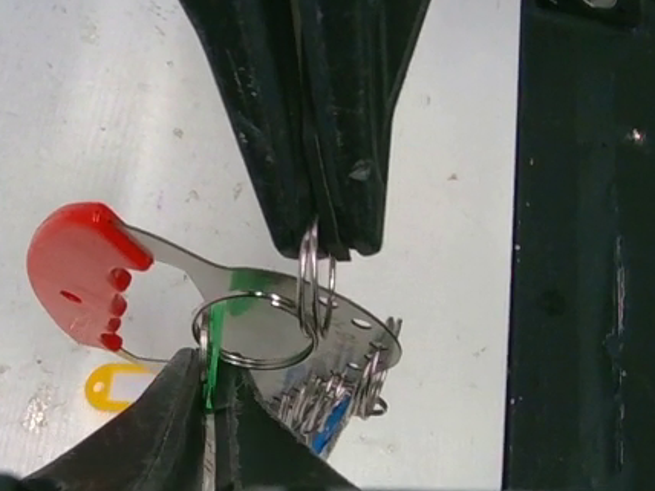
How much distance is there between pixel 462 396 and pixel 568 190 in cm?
14.6

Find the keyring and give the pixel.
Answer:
(257,363)

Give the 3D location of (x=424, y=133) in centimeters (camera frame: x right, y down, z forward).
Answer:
(5.4, -6.3, 39.7)

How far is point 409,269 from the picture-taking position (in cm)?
36.1

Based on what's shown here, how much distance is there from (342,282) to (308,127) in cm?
24.4

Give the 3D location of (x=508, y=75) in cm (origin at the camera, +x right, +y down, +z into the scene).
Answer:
(10.9, -10.3, 43.2)

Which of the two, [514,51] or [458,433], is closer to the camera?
[458,433]

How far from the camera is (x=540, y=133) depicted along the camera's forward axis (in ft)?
1.382

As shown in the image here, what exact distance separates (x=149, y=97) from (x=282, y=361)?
249mm

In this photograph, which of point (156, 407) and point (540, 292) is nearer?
point (156, 407)

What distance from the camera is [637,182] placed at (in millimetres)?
429

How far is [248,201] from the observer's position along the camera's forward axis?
13.66 inches

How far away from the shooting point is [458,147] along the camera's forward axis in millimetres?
401

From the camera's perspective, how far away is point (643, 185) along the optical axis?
1.408ft

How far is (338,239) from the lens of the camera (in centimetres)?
11.4

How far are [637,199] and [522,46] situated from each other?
0.385 ft

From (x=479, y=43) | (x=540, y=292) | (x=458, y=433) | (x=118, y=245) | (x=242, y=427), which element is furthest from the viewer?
(x=479, y=43)

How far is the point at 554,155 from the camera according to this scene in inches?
16.47

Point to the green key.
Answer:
(213, 347)
